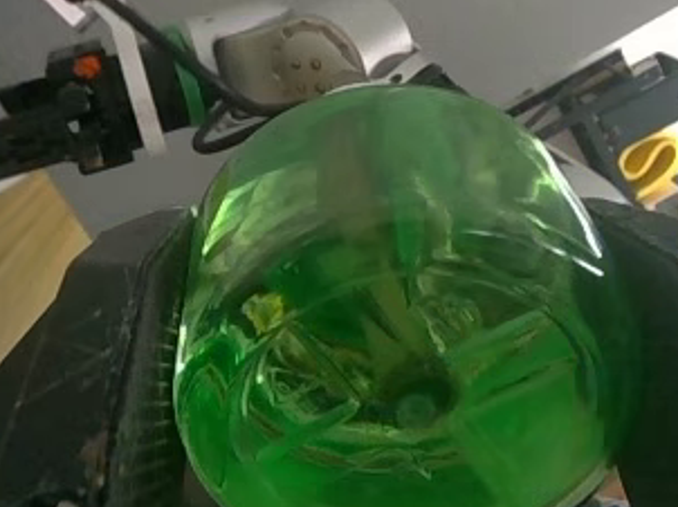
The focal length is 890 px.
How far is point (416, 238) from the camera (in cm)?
7.6
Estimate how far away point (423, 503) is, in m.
0.087
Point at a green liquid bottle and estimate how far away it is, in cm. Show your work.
Pixel: (409, 348)
Edges: (186, 303), (637, 353)
Size in the image = √((637 − 186)² + (353 − 303)²) = 454 px
Real size ≈ 4.1 cm
Distance from the camera = focal length × real size ÷ size in the image = 890 × 4.1 ÷ 454 = 8.0 cm
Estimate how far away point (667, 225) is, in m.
0.083
